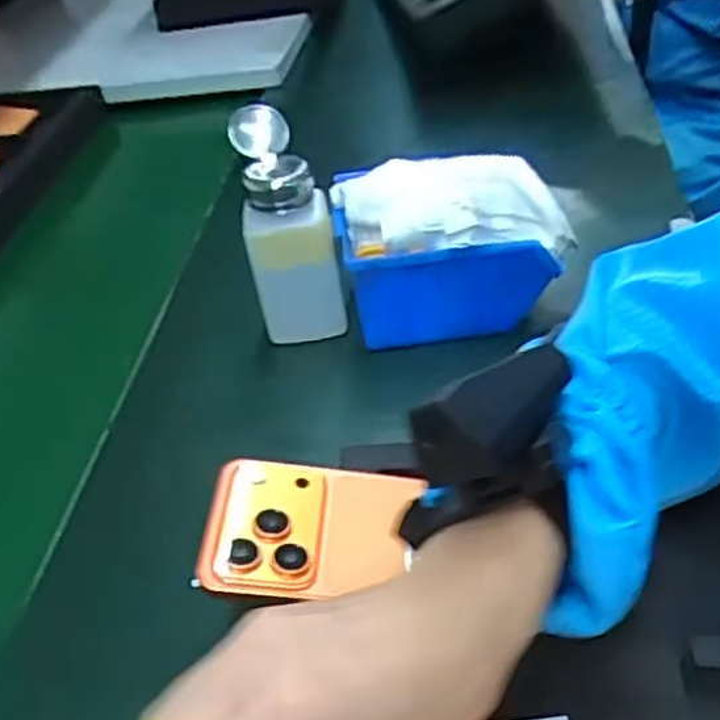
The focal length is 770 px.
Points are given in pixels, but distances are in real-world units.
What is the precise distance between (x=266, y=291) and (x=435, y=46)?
0.41 metres

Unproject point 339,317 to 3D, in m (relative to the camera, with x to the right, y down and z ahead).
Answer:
(-0.010, -0.021, 0.518)

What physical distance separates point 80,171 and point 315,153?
241mm

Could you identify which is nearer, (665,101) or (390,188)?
(390,188)

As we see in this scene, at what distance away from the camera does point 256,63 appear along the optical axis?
2.937 feet

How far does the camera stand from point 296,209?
0.49m

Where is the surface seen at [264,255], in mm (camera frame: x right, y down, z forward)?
(-54, -55, 493)

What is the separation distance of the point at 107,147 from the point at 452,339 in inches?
20.43

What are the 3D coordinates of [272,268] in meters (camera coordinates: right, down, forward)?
(-0.050, -0.048, 0.497)

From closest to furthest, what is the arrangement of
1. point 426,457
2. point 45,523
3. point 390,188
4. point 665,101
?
point 426,457 < point 390,188 < point 45,523 < point 665,101

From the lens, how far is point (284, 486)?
0.35 m

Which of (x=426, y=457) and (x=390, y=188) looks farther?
(x=390, y=188)

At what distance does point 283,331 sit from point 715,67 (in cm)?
76.8

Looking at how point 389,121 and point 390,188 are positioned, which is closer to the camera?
point 390,188

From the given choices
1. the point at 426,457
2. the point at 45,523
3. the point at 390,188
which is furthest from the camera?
the point at 45,523

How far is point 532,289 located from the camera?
1.610 feet

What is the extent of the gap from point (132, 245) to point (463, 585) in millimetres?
772

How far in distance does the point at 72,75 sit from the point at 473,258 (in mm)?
603

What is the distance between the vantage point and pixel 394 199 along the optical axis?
1.572ft

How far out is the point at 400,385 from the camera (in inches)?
19.15

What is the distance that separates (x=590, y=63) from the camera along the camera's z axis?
0.82 metres

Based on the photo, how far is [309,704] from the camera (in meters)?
0.20

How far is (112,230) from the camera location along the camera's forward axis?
0.92m
